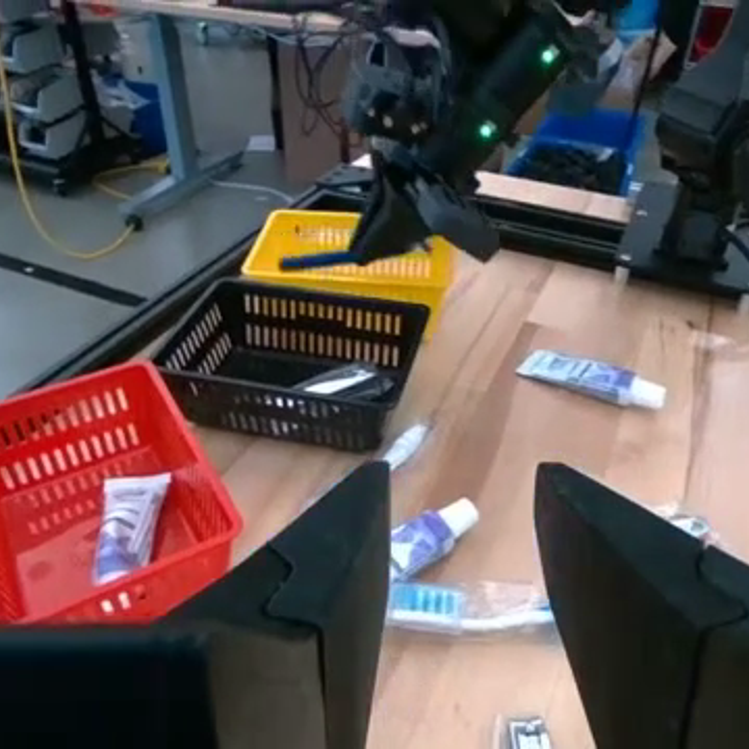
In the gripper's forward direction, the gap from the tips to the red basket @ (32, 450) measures 0.239m.
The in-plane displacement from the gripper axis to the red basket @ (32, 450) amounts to 0.218m left and 0.108m down.
